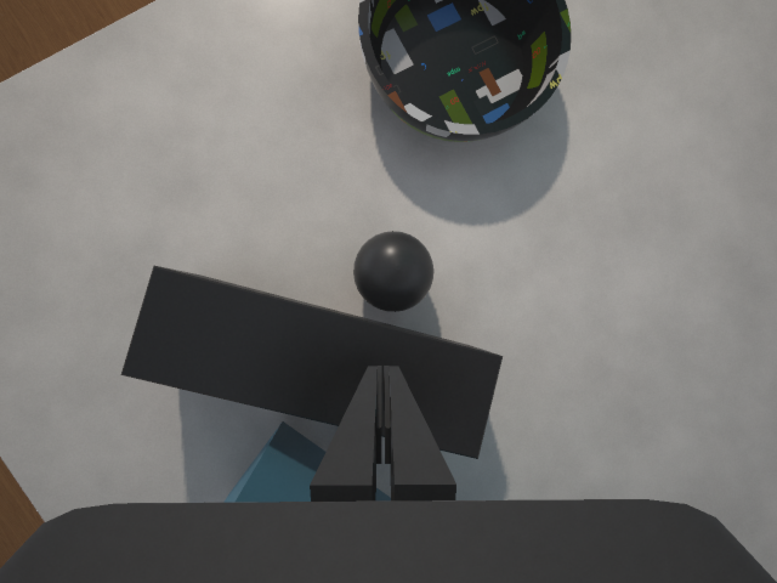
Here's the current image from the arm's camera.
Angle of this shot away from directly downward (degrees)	6
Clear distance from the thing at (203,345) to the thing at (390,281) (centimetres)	0.6
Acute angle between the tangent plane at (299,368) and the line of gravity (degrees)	90
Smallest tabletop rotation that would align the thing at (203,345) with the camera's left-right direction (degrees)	15
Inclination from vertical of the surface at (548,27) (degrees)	12
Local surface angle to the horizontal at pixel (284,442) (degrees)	90
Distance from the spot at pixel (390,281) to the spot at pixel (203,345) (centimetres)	8.1
